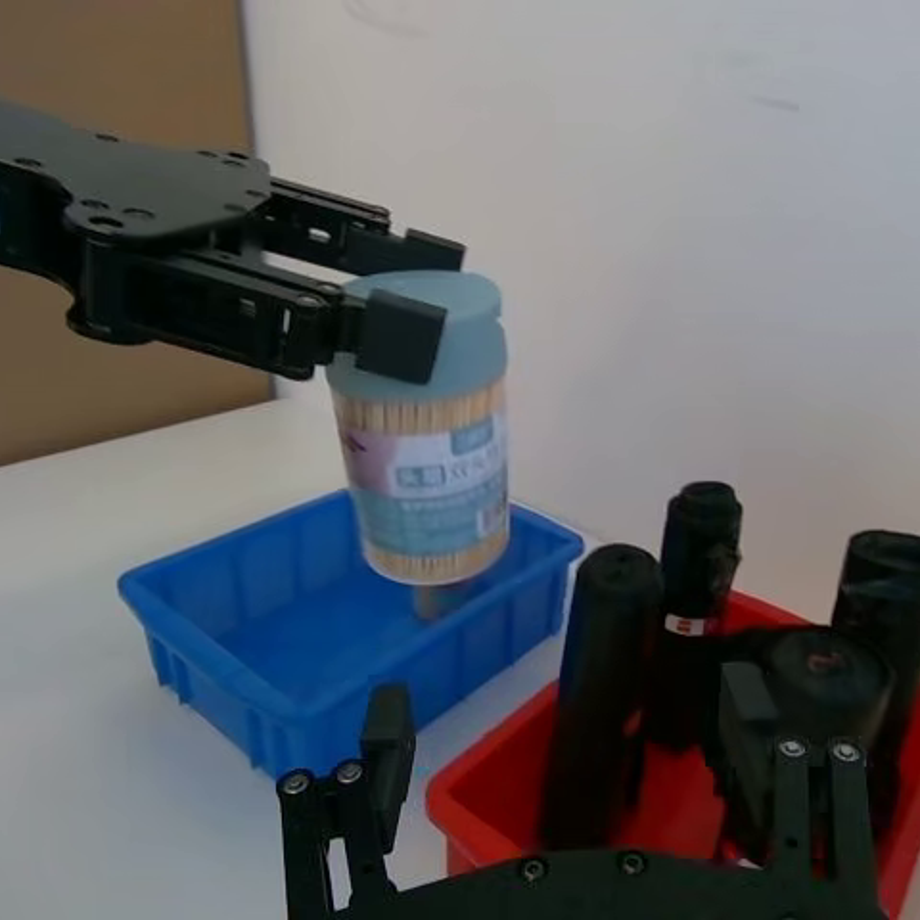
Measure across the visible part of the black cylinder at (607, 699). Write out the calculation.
Physical span ~ 3.6 cm
Endpoints: (557, 692), (641, 704)
Span in pixels = sqrt((641 - 557)**2 + (704 - 692)**2) = 85 px
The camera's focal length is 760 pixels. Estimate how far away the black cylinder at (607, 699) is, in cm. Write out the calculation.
Depth = focal length * physical span / span in pixels = 760 * 3.6 / 85 = 32.2 cm
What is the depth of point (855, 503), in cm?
50.5
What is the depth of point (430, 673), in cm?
42.5
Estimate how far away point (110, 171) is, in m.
0.173
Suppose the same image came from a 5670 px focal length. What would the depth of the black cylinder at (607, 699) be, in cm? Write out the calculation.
Depth = focal length * physical span / span in pixels = 5670 * 3.6 / 85 = 240.1 cm
